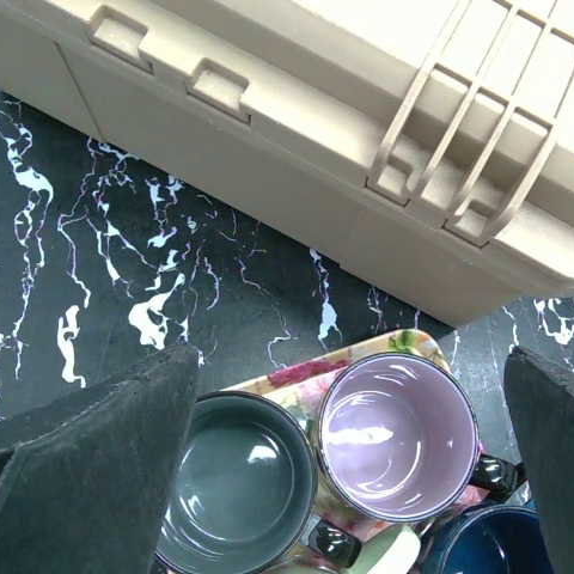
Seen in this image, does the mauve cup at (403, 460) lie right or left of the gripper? Right
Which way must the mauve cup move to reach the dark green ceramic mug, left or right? Left
